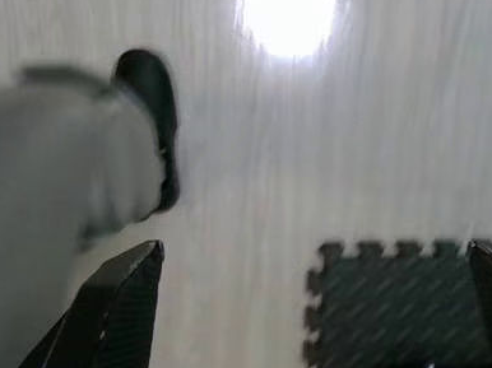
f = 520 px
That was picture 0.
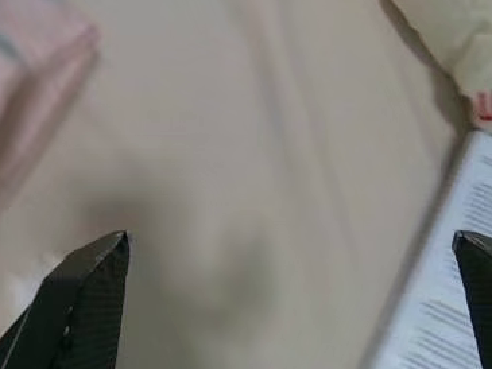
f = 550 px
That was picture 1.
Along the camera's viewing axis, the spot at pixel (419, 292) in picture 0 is 69.3 centimetres out.
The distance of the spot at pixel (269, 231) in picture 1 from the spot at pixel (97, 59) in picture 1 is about 16.6 centimetres.
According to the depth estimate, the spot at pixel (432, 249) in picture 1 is 36.6 centimetres from the camera.
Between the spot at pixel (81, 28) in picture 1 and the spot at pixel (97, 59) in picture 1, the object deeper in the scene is the spot at pixel (97, 59) in picture 1.
